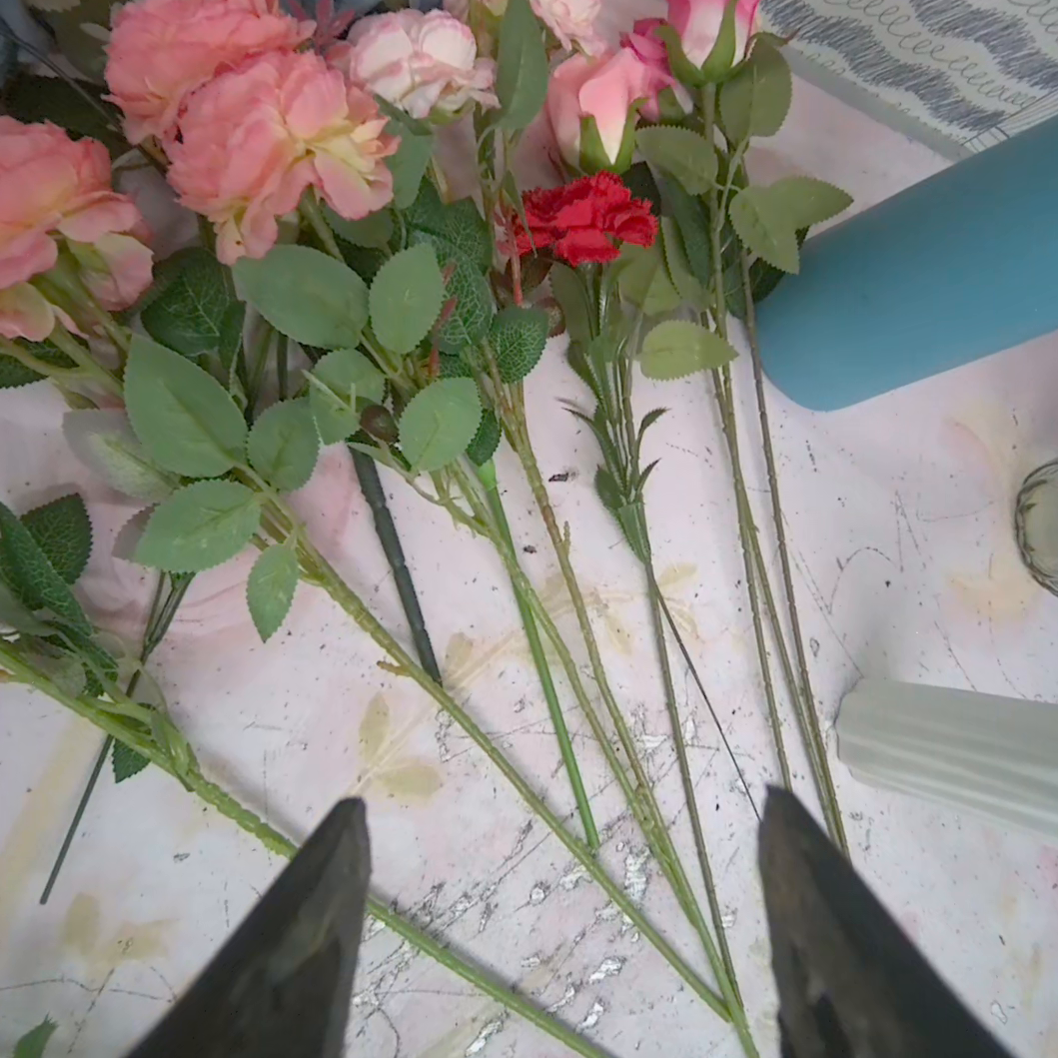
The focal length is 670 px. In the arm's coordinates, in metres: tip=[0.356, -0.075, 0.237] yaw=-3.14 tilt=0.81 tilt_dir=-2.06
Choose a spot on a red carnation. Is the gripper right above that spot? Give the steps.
Red carnation: at (586, 217)
Going straight down, the gripper lands at: (338, 688)
Error right in the picture ~ 0.086 m
Error up in the picture ~ 0.195 m
Picture right, in the arm's axes = (cos(yaw), sin(yaw)) = (cos(-3.14), sin(-3.14)) = (-1.000, -0.002)
Picture up, in the arm's axes = (-sin(yaw), cos(yaw)) = (0.002, -1.000)
Move = error right * picture right + error up * picture up = 0.086 * (-1.000, -0.002) + 0.195 * (0.002, -1.000) = (-0.086, -0.195) m
Goal = tip + move = (0.356, -0.075) + (-0.086, -0.195) = (0.270, -0.270) m
Distance to move = sqrt((-0.086)**2 + (-0.195)**2) = 0.213 m
Lined up (within 0.02 m)? 0.213 >= 0.02, so no
